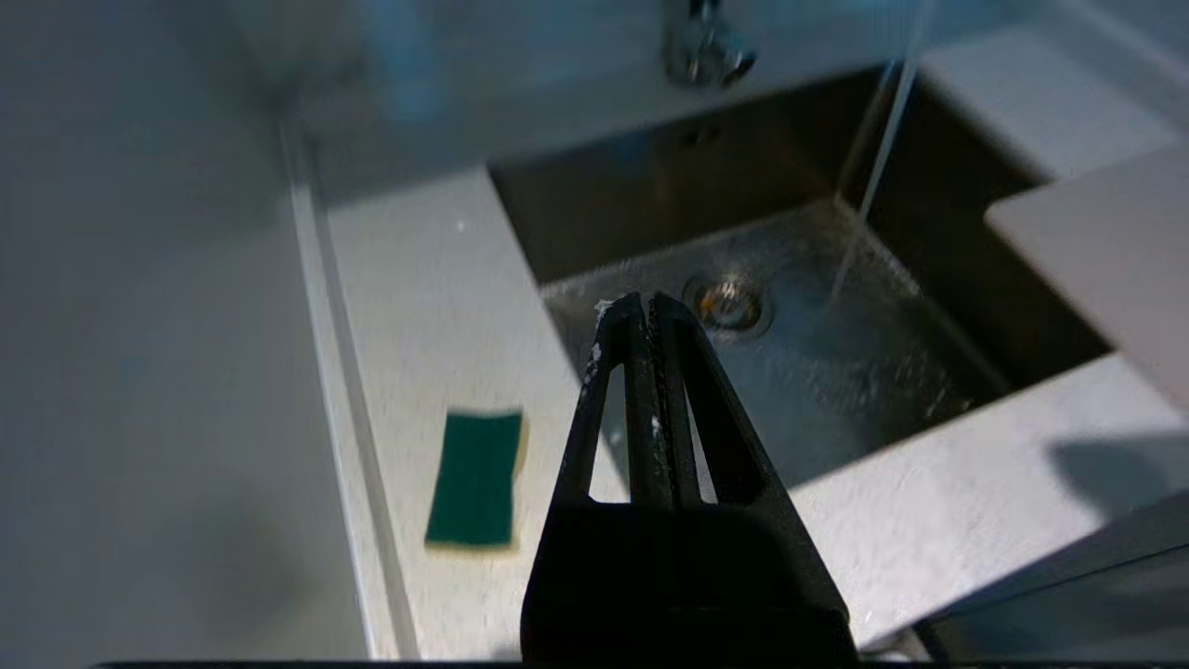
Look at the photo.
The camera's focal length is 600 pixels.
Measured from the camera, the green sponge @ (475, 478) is 43 centimeters away.
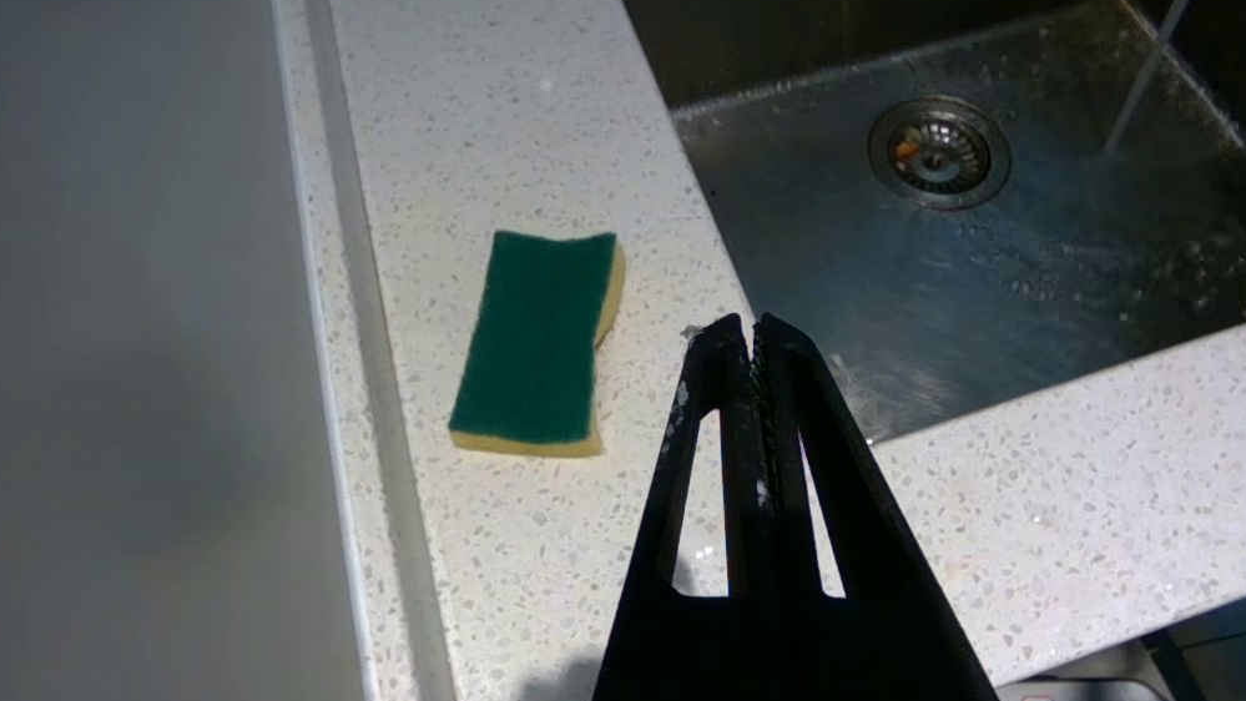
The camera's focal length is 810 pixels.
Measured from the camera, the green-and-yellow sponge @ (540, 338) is 37 centimeters away.
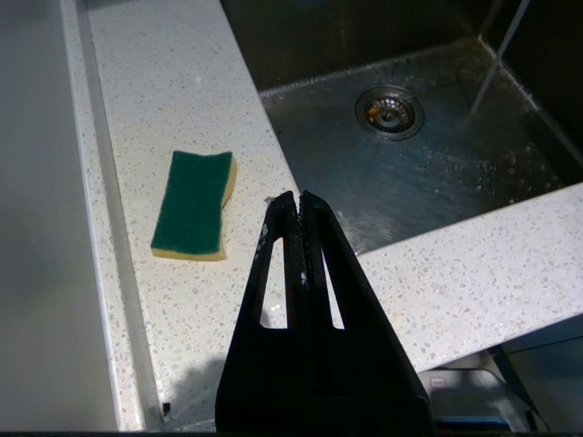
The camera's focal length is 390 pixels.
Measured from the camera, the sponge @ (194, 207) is 37 centimeters away.
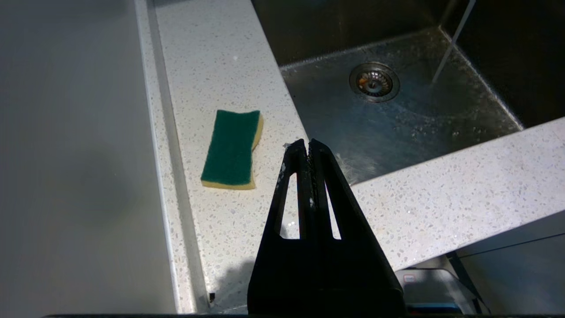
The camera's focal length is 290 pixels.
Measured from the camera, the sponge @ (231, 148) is 37 centimeters away.
